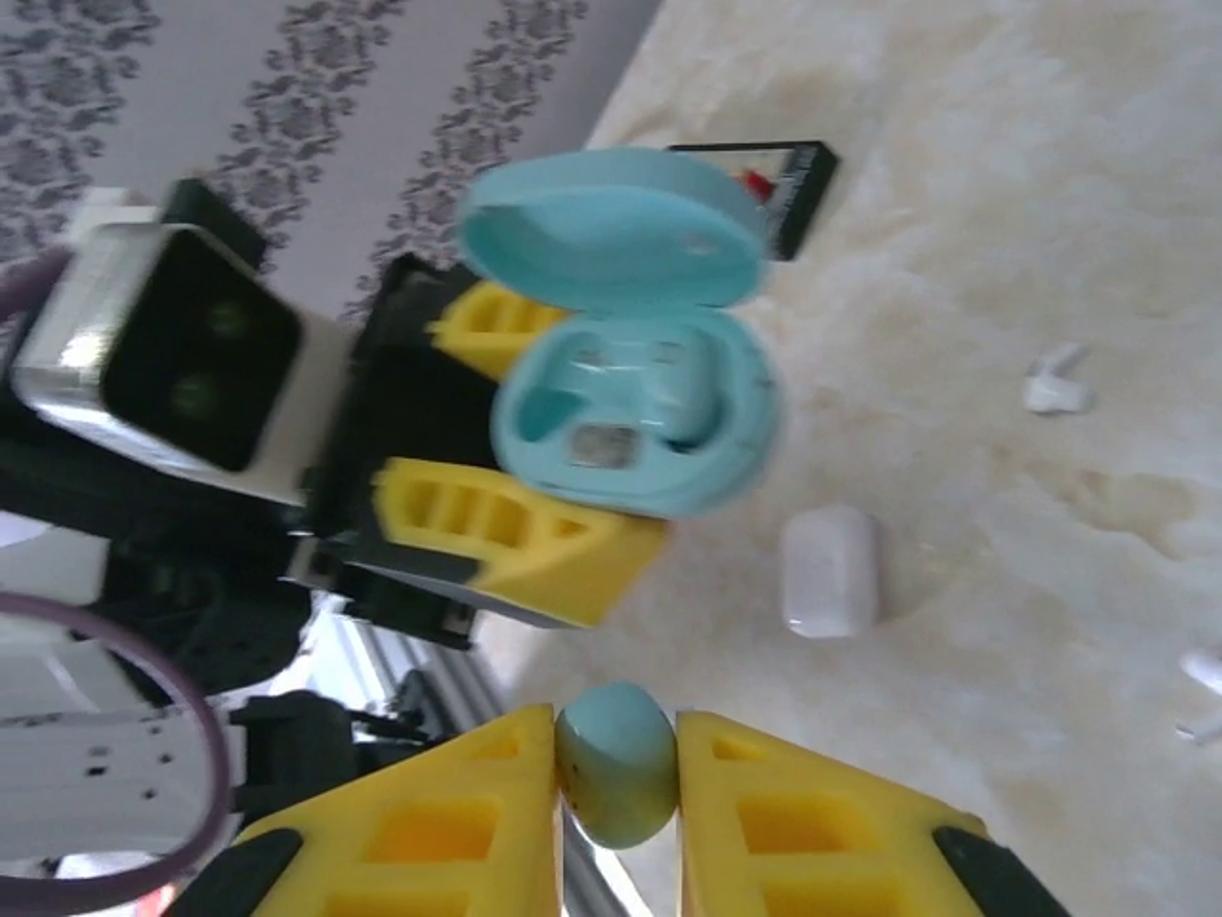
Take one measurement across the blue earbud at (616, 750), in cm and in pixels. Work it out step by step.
Physical span: about 1.8 cm
Endpoints: (606, 685), (633, 847)
Span in the image = sqrt((633 - 606)^2 + (847 - 685)^2) = 164 px
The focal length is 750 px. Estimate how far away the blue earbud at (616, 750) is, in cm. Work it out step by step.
Depth = focal length * physical span / span in the image = 750 * 1.8 / 164 = 8.2 cm
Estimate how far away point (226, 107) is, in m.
0.56
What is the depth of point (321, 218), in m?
0.62
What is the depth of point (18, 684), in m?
0.28
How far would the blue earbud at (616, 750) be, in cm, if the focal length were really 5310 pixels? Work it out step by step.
Depth = focal length * physical span / span in the image = 5310 * 1.8 / 164 = 58.3 cm
